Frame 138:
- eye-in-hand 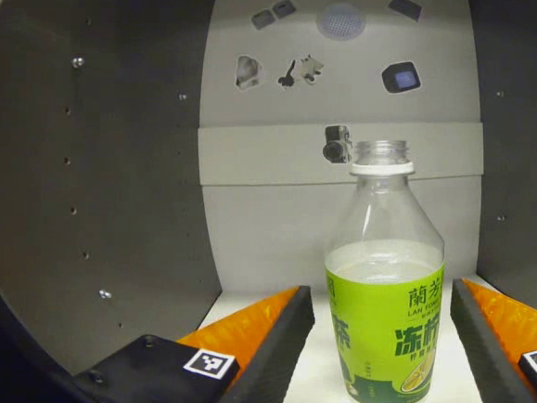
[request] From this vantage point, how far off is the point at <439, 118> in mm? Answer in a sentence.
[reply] I'd say 277 mm.
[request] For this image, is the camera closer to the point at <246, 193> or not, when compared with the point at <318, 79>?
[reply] No.
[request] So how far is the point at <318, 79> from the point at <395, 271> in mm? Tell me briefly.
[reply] 263 mm
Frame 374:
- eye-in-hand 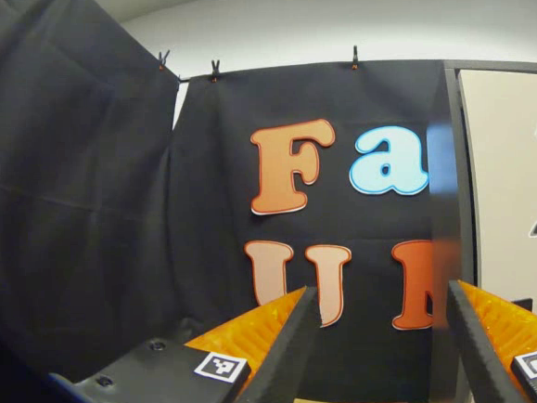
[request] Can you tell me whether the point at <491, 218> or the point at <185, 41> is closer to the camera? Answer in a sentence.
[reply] The closer one is the point at <491, 218>.
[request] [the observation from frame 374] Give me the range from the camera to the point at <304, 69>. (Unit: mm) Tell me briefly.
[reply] About 974 mm from the camera.
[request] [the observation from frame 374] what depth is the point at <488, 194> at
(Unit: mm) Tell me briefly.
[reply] Close to 282 mm.
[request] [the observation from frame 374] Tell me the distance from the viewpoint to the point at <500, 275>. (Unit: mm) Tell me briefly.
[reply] 259 mm from the camera.
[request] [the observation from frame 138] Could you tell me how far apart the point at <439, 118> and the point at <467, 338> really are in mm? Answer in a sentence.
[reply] They're about 277 mm apart.
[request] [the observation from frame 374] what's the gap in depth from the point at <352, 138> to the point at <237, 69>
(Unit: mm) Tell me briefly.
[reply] About 255 mm further away.
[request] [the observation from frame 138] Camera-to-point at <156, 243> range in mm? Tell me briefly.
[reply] 271 mm or so.
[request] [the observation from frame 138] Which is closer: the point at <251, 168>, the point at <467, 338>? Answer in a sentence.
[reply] The point at <467, 338> is nearer the lens.
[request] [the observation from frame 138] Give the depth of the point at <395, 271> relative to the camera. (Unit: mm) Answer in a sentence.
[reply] It's roughly 121 mm from the lens.
